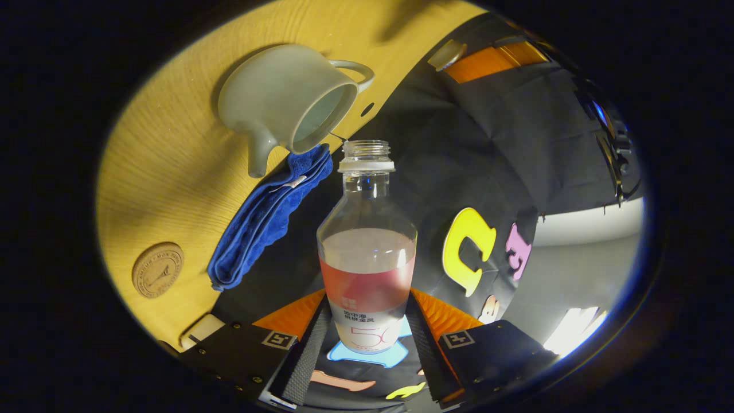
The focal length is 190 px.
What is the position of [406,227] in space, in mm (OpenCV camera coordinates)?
(22, 10, 100)

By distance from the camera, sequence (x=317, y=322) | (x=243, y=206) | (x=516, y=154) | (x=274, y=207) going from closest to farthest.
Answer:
(x=317, y=322) → (x=243, y=206) → (x=274, y=207) → (x=516, y=154)

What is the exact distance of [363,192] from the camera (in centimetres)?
9.8

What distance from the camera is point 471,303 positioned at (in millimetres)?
679

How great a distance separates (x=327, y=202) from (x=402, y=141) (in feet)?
1.005

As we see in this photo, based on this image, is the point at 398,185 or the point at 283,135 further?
the point at 398,185

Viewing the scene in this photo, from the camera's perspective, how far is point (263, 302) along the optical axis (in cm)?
36.7

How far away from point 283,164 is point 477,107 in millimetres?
646

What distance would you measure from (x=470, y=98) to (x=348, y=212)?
26.76 inches

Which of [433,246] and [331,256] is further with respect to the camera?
[433,246]

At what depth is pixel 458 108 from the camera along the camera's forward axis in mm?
476

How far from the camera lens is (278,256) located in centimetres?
41.3

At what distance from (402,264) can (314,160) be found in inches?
11.12

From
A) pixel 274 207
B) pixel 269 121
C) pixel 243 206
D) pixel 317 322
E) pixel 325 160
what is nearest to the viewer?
pixel 269 121

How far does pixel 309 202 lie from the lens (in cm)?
47.6

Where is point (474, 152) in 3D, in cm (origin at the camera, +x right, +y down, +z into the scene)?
(36.6, -22.9, 52.4)

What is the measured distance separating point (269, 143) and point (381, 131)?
51.7 centimetres

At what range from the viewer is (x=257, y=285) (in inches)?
14.73

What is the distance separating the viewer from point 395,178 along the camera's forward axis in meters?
0.561

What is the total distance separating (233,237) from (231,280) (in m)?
0.078

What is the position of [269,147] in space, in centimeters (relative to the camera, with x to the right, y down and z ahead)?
(-4.9, -3.7, 7.9)

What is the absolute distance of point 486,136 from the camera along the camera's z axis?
1.644 feet

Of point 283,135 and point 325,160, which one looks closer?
point 283,135
